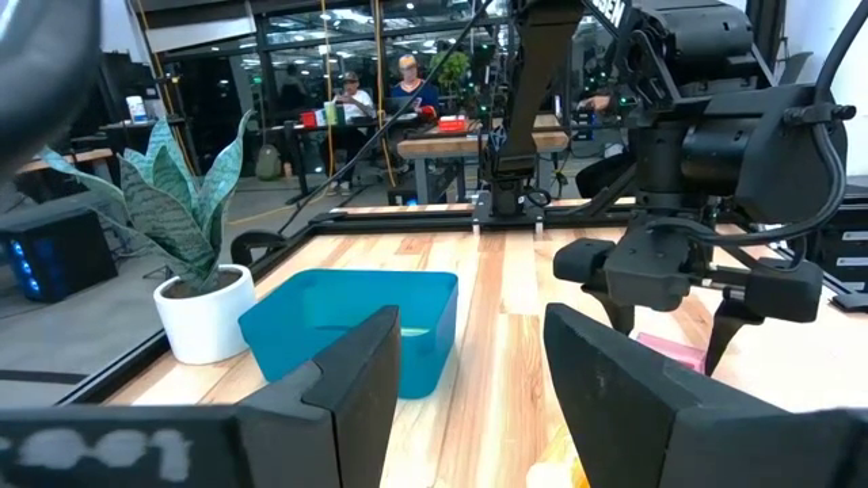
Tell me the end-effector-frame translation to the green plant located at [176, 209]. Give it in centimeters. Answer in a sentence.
Go 24.4 cm to the left, 4.5 cm down and 28.2 cm forward.
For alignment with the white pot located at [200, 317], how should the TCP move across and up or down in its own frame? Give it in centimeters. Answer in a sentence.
The gripper should go 24.8 cm to the left and 15.9 cm down.
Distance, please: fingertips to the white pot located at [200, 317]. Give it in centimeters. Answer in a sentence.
The separation between the fingertips and the white pot located at [200, 317] measures 41.3 cm.
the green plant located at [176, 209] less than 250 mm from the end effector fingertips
nope
